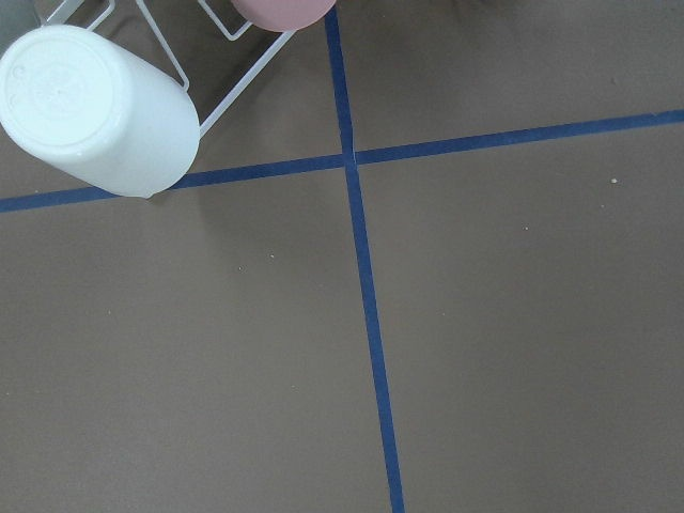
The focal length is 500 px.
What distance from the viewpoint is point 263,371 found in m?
0.370

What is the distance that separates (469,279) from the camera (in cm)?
37.4

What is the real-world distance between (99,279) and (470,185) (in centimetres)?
28.1

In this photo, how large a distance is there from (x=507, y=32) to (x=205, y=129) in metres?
0.232

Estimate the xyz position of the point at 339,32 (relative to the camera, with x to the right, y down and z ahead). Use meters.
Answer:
(-0.002, -0.165, 0.361)

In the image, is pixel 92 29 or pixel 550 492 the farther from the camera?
pixel 550 492

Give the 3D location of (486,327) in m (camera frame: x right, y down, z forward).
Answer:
(0.109, 0.052, 0.376)

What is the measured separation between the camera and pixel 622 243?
0.378 m

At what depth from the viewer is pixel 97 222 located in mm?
359

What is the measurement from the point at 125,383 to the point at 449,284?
25.1 cm

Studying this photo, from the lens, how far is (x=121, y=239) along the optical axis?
1.183ft

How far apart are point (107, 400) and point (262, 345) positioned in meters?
0.120

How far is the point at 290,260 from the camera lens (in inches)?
14.45

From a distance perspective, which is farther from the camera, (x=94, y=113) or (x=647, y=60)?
(x=647, y=60)

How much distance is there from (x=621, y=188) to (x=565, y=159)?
0.049 m

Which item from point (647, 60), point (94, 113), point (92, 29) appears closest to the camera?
point (94, 113)

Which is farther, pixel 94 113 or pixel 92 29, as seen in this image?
pixel 92 29

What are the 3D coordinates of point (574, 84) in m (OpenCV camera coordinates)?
(0.173, -0.130, 0.371)

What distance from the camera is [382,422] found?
1.233 feet

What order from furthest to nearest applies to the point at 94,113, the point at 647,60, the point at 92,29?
1. the point at 647,60
2. the point at 92,29
3. the point at 94,113

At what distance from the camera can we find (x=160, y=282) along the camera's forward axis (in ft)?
1.192

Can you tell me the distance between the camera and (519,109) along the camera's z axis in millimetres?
370

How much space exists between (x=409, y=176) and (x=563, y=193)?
0.117 metres
